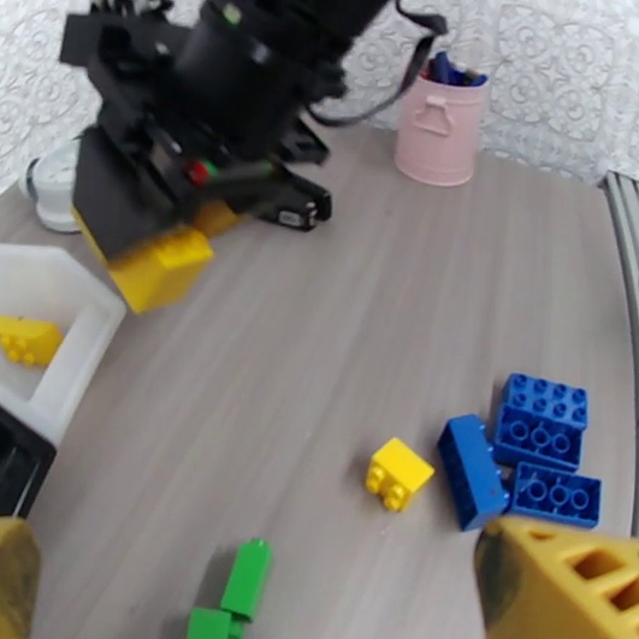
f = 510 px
Which side of the yellow lego located at <397, 473> are the gripper jaws on in the image, right or left?
Answer:
left
Compared to the yellow lego located at <397, 473>, is the green lego located at <247, 579> more to the left or to the right in this photo?
Answer:
left
Image question: is the yellow lego located at <397, 473> up or down from the green lego located at <247, 579>?
Answer:
up
Does a forward move of 6 centimetres take the gripper's fingertips past the green lego located at <247, 579>? Return a boolean.
Answer:
False
